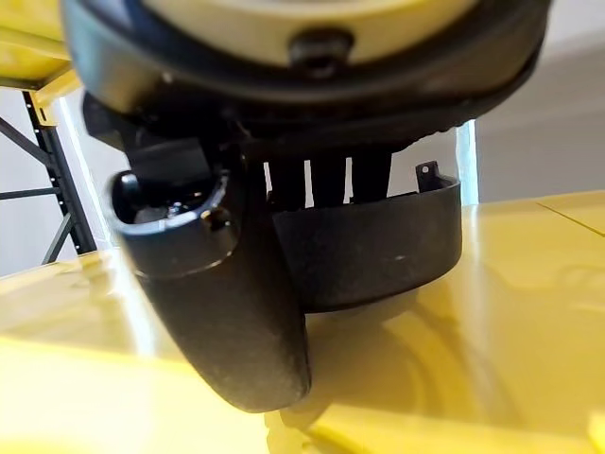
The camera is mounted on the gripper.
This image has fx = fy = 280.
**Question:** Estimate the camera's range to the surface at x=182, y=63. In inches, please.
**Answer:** 1.7 inches

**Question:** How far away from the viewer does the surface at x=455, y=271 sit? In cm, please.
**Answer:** 21.8 centimeters

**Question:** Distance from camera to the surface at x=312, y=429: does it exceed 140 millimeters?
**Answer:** no

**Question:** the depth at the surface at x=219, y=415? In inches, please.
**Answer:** 4.8 inches

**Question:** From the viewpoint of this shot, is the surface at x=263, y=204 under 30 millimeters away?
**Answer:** no

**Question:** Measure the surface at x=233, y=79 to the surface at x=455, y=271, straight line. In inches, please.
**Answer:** 8.7 inches

